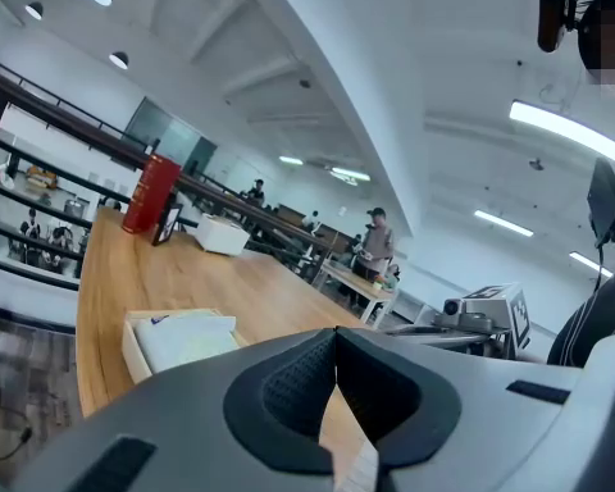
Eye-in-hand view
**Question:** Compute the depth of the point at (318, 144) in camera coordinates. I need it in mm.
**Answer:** 5071 millimetres

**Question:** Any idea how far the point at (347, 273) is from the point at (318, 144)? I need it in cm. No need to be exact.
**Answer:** 413 centimetres

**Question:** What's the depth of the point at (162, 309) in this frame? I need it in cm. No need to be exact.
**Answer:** 37 centimetres

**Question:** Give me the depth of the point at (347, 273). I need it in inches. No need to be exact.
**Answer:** 101 inches

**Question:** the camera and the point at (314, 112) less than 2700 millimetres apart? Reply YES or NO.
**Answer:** NO

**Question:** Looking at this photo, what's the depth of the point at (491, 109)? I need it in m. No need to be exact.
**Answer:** 1.57 metres

